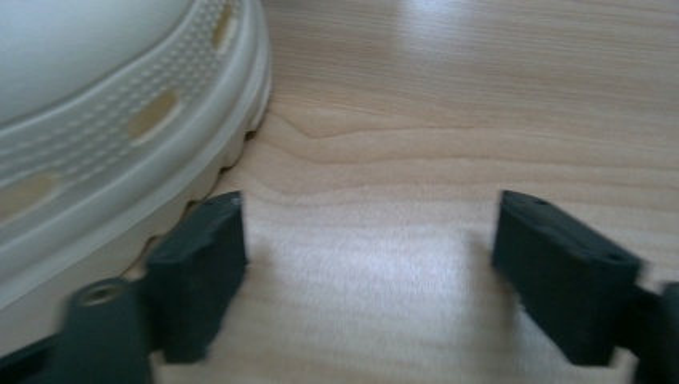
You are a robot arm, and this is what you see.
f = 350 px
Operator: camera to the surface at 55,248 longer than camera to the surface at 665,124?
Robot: no
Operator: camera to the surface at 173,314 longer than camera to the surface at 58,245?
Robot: no
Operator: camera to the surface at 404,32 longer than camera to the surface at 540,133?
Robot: yes
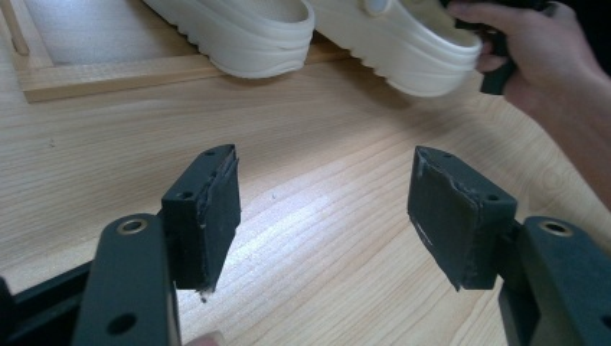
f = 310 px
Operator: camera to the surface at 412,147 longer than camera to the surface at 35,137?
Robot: yes
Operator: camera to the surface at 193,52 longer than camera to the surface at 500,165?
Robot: no
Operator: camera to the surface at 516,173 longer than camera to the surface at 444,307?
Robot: yes
